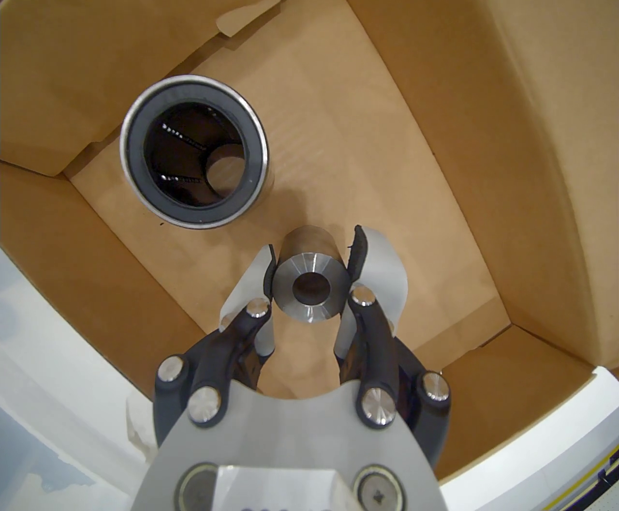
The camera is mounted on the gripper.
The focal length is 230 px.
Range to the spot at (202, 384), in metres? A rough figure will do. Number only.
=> 0.06
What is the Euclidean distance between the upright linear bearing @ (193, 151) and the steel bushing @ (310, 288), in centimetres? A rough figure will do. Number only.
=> 9
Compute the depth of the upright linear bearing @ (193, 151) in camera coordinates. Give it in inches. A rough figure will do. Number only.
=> 4
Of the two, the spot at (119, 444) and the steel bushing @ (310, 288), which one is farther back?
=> spot at (119, 444)
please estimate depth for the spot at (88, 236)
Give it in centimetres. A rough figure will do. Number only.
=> 13
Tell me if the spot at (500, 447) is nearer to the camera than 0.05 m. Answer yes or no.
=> no
